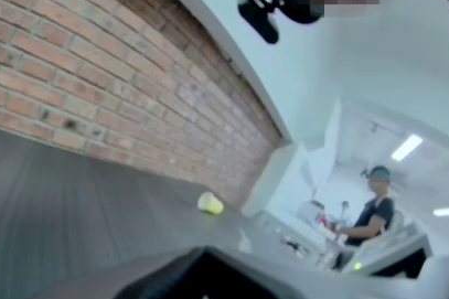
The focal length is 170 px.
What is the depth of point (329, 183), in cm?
492.0
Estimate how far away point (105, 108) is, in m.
0.505
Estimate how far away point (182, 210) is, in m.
0.542
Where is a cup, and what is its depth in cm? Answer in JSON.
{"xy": [209, 203], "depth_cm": 61.4}
